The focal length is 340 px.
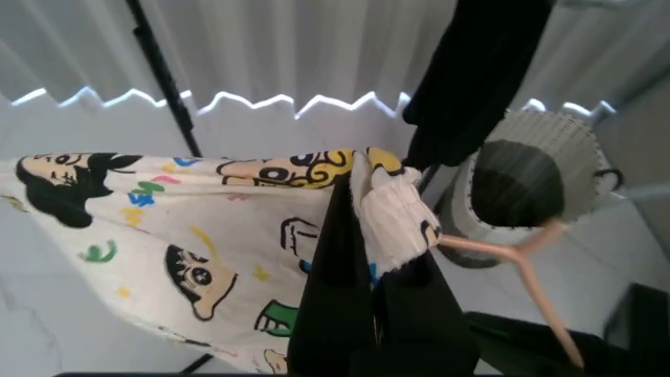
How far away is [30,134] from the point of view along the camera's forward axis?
1.29 meters

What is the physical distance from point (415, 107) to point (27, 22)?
136.6 cm

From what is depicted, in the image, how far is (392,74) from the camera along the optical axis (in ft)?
4.86

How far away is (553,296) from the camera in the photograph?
3.948ft

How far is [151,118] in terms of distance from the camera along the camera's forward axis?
1387 mm

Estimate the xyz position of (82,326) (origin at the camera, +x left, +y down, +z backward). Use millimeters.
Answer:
(765, 410, -1025)

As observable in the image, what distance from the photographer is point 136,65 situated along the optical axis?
1.45 meters

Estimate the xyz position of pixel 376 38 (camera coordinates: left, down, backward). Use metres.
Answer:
(-0.172, -0.609, -1.342)

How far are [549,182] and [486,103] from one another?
2.077ft

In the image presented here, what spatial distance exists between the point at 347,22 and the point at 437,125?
70.6 cm

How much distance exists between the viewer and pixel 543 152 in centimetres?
114.9

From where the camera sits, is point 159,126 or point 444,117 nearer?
point 444,117

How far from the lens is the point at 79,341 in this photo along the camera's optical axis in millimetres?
1005

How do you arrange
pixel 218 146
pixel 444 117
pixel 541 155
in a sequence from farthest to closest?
1. pixel 218 146
2. pixel 541 155
3. pixel 444 117

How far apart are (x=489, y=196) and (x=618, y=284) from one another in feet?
1.83

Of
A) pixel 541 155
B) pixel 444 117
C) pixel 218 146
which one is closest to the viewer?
pixel 444 117

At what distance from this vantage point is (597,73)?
1523mm

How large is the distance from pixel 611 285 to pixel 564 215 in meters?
0.55

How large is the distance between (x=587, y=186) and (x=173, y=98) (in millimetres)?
1076

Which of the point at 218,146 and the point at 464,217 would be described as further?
the point at 218,146

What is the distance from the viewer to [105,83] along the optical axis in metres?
1.44

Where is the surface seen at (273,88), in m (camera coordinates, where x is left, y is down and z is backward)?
(0.268, -0.467, -1.535)

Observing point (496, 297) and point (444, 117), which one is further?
point (496, 297)
